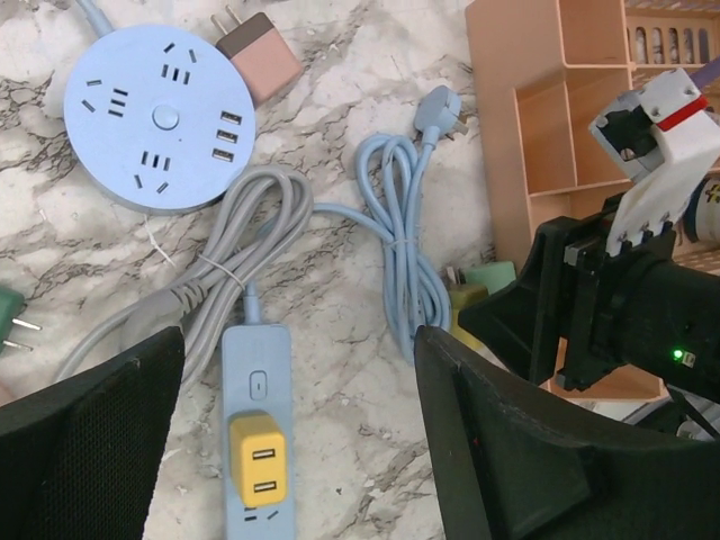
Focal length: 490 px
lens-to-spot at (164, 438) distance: 12 centimeters
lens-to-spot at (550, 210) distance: 41 centimeters
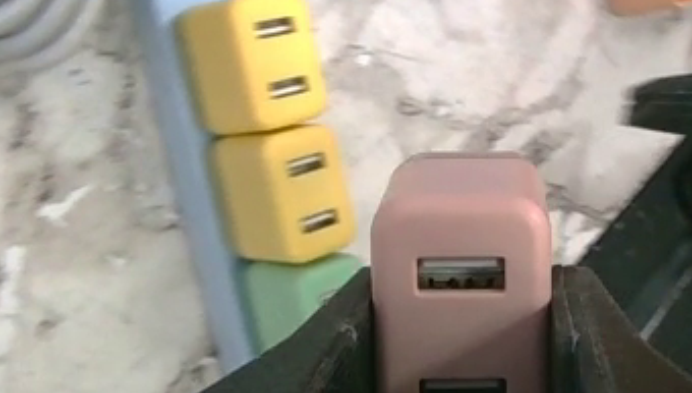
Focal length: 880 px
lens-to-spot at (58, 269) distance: 31 centimeters
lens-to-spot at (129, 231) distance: 32 centimeters
